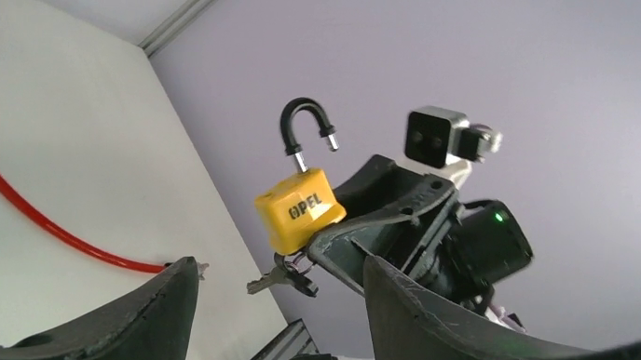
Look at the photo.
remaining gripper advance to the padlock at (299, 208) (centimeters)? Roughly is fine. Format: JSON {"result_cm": 7}
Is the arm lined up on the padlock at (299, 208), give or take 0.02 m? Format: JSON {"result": false}
